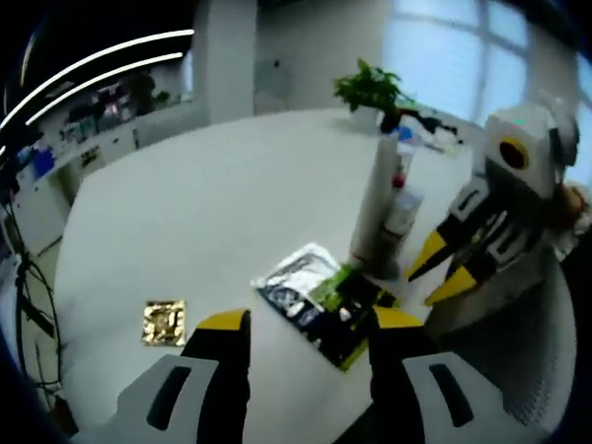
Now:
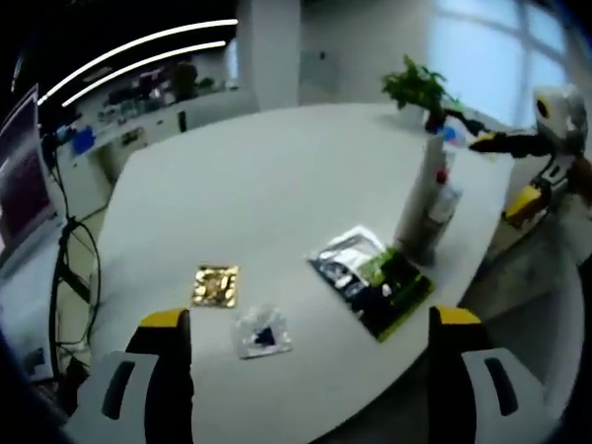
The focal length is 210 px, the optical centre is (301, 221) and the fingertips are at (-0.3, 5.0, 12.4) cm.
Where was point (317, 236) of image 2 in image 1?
[266, 259]
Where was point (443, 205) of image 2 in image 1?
[401, 216]
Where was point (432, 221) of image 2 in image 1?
[391, 233]
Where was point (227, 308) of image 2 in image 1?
[176, 347]
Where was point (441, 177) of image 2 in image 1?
[398, 182]
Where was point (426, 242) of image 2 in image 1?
[386, 255]
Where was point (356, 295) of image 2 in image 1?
[311, 323]
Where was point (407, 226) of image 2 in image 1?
[363, 240]
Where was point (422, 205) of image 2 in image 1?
[378, 217]
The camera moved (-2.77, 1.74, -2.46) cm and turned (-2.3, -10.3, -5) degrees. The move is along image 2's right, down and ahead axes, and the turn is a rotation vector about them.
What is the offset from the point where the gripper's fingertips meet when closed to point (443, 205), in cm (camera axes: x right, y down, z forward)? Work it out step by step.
Same point in image 1: (401, 216)
Lens distortion: too large to triangulate
Estimated depth ≈ 21.0 cm
Right of the camera ≈ 17.0 cm
Down from the camera ≈ -1.9 cm
From the fingertips = (right, down, depth) - fingertips = (17.0, -1.9, 21.0) - (-0.3, 5.0, 12.4) = (17.3, -6.9, 8.6) cm
Between the fingers? no
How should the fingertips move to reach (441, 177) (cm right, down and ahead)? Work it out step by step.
Same point in image 1: (398, 182)
Lens distortion: too large to triangulate
Estimated depth ≈ 22.8 cm
Right of the camera ≈ 18.5 cm
Down from the camera ≈ -5.9 cm
From the fingertips = (right, down, depth) - fingertips = (18.5, -5.9, 22.8) - (-0.3, 5.0, 12.4) = (18.8, -10.9, 10.4) cm
Between the fingers? no
